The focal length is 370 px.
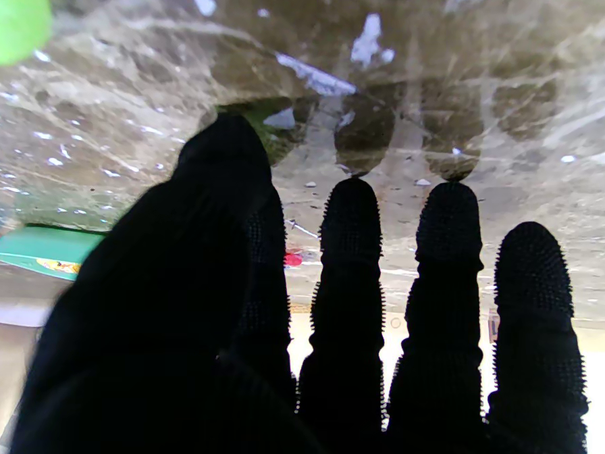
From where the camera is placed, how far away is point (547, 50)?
66 millimetres

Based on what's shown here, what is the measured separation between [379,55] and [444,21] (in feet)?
0.04

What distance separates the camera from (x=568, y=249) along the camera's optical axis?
15.7cm

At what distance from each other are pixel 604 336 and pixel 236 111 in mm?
484

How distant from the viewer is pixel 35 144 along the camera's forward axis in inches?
5.29

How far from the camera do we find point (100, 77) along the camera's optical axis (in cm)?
9.3

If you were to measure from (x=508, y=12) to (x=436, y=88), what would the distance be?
0.02 metres

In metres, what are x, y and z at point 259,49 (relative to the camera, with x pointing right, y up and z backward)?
(-0.009, 0.036, -0.077)

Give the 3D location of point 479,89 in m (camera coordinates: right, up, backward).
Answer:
(0.038, 0.029, -0.078)

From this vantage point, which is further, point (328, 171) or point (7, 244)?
point (7, 244)

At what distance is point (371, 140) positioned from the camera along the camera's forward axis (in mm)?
102

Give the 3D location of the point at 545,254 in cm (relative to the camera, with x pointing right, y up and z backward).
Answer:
(6.9, -0.8, -10.0)

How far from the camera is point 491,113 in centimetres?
8.4

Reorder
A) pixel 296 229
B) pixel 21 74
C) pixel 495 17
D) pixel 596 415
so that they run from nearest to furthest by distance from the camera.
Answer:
pixel 495 17, pixel 21 74, pixel 296 229, pixel 596 415

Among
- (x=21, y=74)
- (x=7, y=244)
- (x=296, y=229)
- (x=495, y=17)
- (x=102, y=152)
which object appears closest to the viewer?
(x=495, y=17)

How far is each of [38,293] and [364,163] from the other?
2.705ft

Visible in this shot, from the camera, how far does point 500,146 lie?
0.10 meters

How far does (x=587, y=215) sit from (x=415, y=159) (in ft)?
0.23

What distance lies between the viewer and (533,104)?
0.259 feet

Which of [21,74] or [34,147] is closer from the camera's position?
[21,74]

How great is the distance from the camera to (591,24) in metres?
0.06

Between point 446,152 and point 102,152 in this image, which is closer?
point 446,152

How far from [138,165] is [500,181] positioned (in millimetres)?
124
